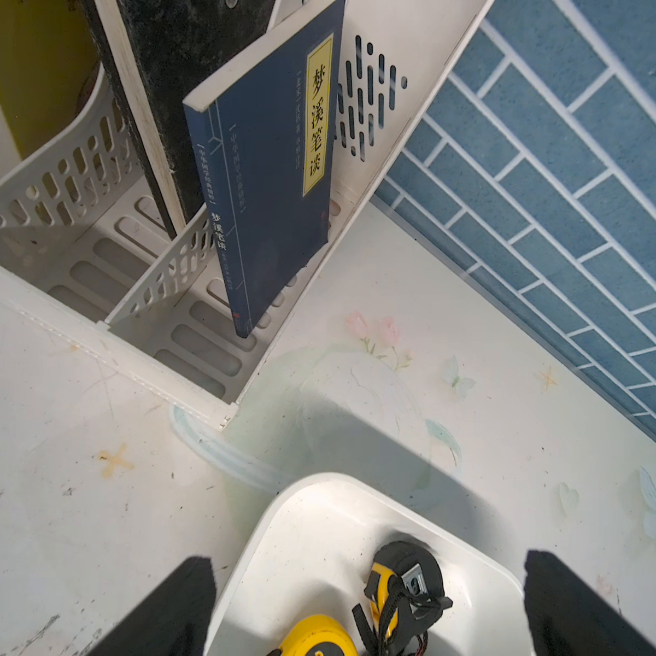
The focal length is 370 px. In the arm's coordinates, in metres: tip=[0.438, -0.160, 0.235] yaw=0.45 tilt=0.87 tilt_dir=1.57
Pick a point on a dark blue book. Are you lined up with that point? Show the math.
Dark blue book: at (261, 121)
Going straight down, the gripper lands at: (236, 500)
Gap right in the image ~ -0.029 m, after correcting for the viewing angle (in raw pixels, the point is right of the landing spot)
Gap up in the image ~ 0.181 m
Image right, in the arm's axes = (cos(yaw), sin(yaw)) = (cos(0.45), sin(0.45)) = (0.900, 0.435)
Image up, in the arm's axes = (-sin(yaw), cos(yaw)) = (-0.435, 0.900)
Move = gap right * image right + gap up * image up = -0.029 * (0.900, 0.435) + 0.181 * (-0.435, 0.900) = (-0.105, 0.150) m
New position = tip + move = (0.438, -0.160) + (-0.105, 0.150) = (0.333, -0.010) m
Distance to move = sqrt((-0.105)**2 + 0.150**2) = 0.183 m
Lined up (within 0.02 m)? 0.183 >= 0.02, so no
